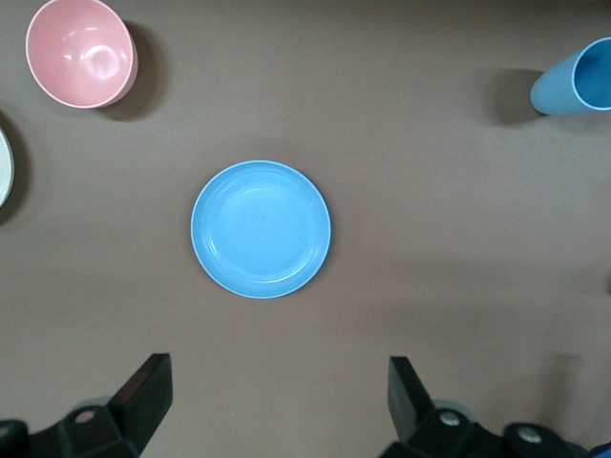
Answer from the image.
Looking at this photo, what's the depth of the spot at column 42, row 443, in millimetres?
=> Maybe 101 millimetres.
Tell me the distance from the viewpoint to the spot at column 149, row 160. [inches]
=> About 21.0 inches from the camera.
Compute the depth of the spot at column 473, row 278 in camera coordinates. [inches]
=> I'd say 21.8 inches.
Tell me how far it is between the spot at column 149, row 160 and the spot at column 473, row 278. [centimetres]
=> I'd say 50.9 centimetres.
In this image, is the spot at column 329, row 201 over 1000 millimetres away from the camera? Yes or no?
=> no
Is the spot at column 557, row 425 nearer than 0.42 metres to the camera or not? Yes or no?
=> no
